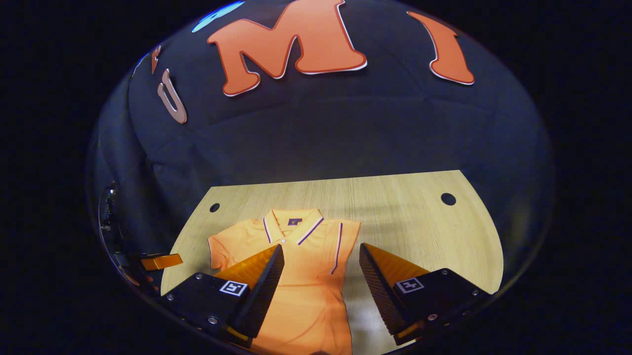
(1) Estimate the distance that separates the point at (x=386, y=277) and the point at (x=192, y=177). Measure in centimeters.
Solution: 80 centimeters
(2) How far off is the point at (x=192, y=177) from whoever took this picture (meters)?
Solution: 0.57 meters
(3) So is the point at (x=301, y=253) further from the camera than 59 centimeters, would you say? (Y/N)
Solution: N
